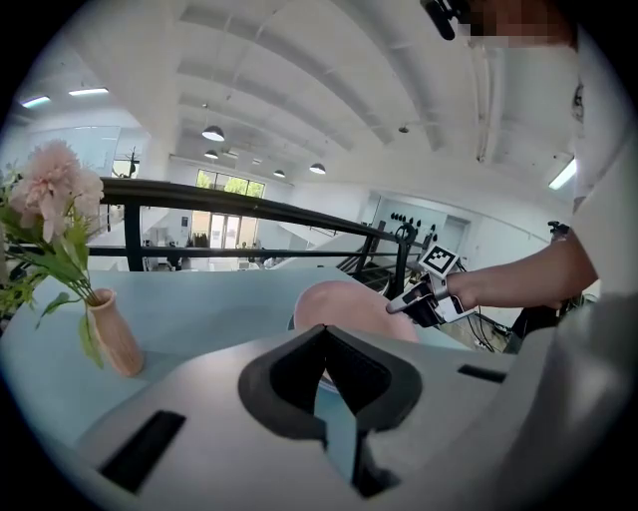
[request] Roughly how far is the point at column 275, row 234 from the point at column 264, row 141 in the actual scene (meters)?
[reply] The distance is about 4.129 m.
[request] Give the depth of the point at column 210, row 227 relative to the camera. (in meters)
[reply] The point at column 210, row 227 sits about 5.802 m away.
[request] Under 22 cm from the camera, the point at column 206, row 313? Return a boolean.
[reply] false
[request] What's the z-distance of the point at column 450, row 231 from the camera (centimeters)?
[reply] About 449.0 cm.
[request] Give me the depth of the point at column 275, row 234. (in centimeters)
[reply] Its depth is about 721.8 cm.
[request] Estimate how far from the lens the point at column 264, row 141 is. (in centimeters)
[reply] Looks like 471.6 cm.
